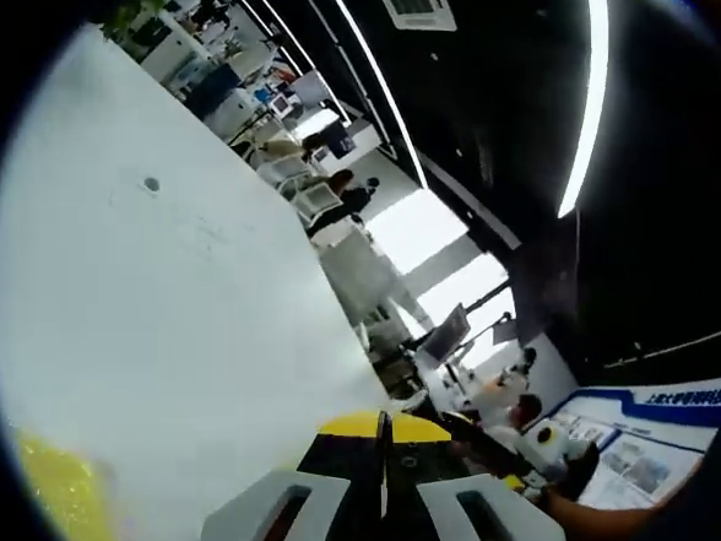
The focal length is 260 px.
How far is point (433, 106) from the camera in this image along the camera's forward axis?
327.7 cm

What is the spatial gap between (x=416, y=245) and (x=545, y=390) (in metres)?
3.78

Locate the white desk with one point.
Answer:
[163,325]

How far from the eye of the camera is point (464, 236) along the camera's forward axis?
16.485 ft

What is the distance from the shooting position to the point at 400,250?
536.6 cm

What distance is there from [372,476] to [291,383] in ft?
1.20

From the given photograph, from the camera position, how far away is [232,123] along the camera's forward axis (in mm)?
2325

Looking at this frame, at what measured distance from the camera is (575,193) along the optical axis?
4.820ft

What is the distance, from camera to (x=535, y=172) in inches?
94.48

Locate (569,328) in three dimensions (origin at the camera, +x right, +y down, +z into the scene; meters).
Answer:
(3.373, 0.884, 3.123)

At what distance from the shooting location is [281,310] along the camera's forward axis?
516 millimetres

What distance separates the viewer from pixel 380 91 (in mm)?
4195

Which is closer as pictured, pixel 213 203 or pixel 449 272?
pixel 213 203

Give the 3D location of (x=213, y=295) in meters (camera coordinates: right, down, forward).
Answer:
(-0.228, 0.034, 0.355)

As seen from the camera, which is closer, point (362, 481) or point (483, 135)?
point (362, 481)

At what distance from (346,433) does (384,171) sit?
676.7 cm

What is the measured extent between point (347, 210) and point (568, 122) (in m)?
2.98

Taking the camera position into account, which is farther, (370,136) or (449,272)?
(370,136)
